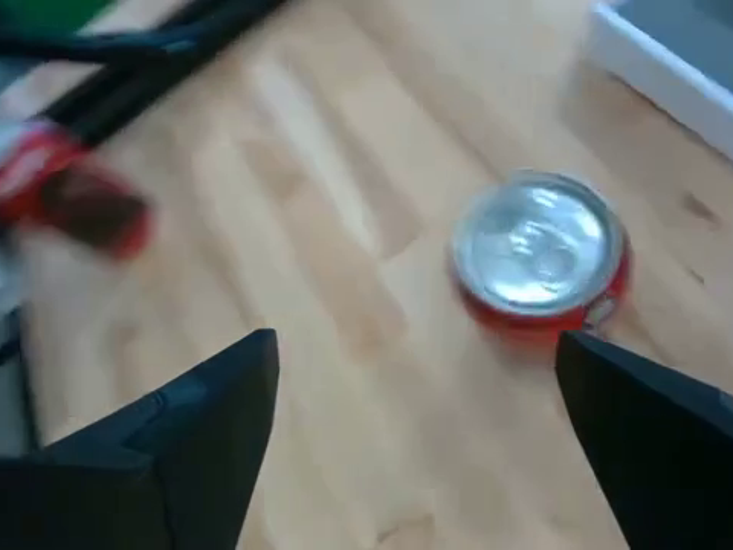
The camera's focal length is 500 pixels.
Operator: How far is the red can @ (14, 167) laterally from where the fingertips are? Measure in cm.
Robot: Left 23.9 cm
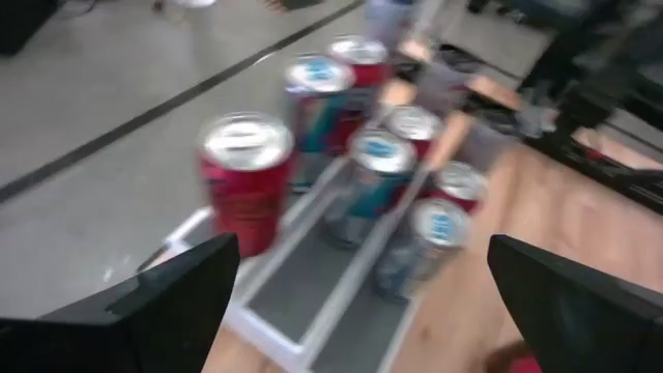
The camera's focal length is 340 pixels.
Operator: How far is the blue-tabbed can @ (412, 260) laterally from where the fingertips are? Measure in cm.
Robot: Right 6.2 cm
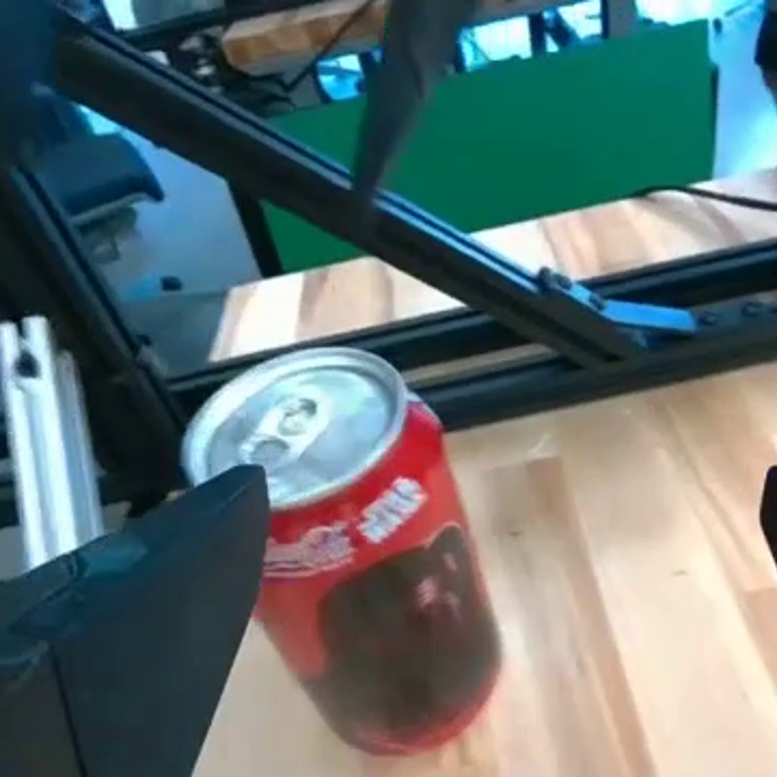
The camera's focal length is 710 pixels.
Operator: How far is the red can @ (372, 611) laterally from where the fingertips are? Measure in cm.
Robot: Left 3.4 cm
